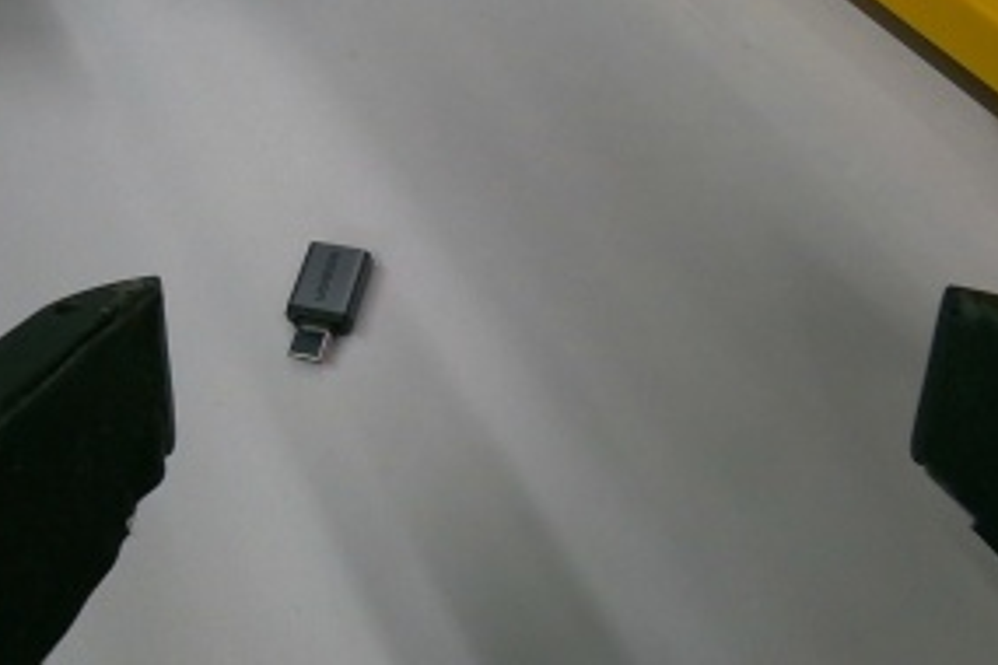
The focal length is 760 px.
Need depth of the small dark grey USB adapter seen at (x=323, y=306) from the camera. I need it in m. 0.16 m
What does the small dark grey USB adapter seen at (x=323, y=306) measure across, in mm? 15 mm
